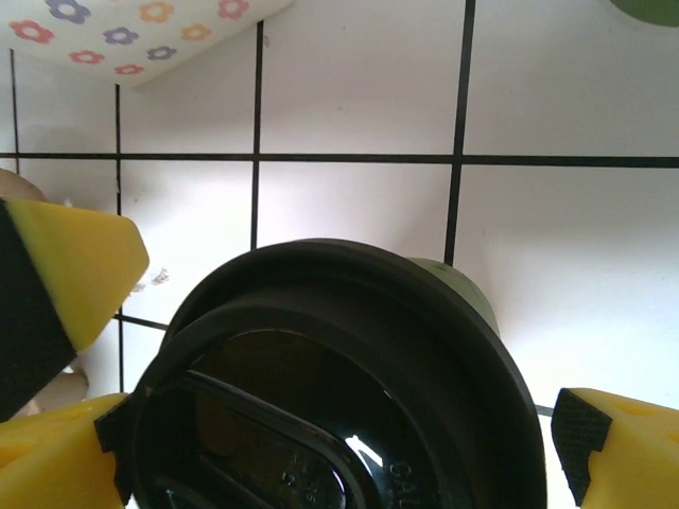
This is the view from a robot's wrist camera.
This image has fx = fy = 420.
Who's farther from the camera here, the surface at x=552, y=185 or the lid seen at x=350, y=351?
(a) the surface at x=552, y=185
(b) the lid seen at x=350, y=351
a
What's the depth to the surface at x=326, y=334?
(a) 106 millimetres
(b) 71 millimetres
b
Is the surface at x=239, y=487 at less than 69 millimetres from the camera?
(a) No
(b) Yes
a
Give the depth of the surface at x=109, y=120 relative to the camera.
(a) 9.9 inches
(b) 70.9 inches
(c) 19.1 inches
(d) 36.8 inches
a
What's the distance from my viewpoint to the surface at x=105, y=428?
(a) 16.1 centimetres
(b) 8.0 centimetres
b
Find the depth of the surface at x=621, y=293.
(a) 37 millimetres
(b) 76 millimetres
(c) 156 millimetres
c
